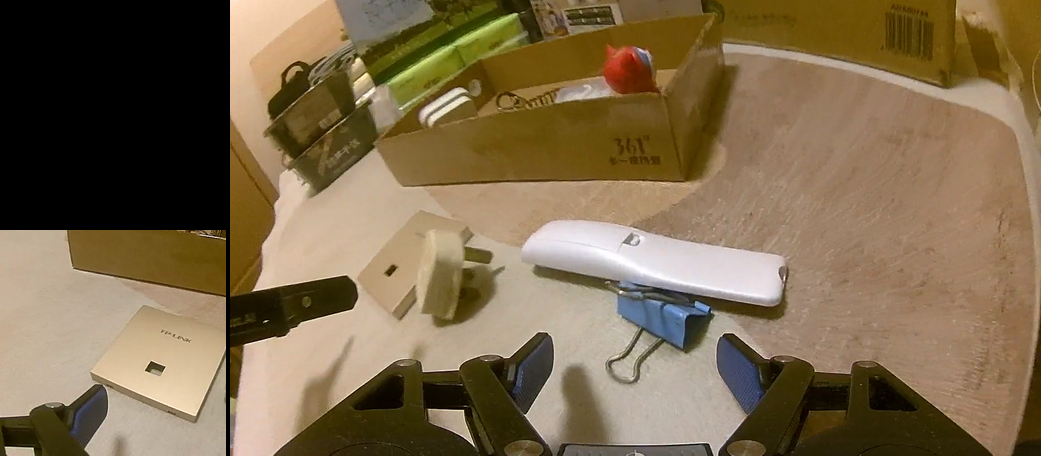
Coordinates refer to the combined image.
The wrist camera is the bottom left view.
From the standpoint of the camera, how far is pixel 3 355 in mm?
262

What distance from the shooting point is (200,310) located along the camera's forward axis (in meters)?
0.281

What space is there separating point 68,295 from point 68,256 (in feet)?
0.248

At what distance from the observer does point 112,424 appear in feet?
0.690

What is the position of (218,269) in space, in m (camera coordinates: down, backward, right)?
(-0.069, -0.270, 0.098)

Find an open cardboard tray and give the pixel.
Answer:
[221, 266]

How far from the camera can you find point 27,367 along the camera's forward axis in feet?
0.823

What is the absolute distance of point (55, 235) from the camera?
406mm

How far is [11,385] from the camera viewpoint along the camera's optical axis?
0.785ft

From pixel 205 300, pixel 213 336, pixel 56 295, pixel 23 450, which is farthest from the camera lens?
pixel 56 295

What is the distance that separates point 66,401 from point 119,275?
0.156 m

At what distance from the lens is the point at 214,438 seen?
194 millimetres

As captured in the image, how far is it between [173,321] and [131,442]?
113 millimetres

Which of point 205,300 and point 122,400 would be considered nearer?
point 122,400

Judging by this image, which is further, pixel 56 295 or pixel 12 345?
pixel 56 295

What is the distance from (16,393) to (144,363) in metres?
0.104

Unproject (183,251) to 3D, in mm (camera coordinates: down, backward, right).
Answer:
(-85, -271, 63)

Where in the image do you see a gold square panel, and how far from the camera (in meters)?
[163, 362], 0.233 meters

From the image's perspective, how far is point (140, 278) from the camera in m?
0.315
